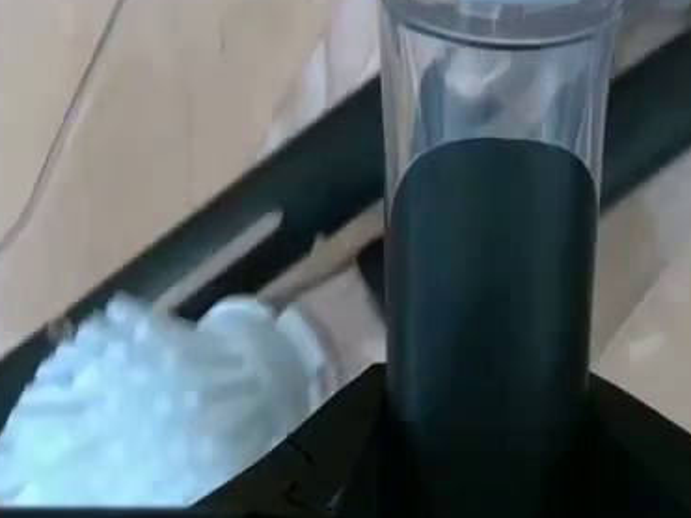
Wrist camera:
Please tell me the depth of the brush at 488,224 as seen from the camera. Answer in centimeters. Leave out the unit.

7.9

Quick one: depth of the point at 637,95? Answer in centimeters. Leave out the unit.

16.1

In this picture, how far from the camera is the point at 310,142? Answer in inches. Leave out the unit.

6.6

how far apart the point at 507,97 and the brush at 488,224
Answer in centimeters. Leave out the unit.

1.7

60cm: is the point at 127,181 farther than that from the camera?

no

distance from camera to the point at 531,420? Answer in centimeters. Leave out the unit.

7.7

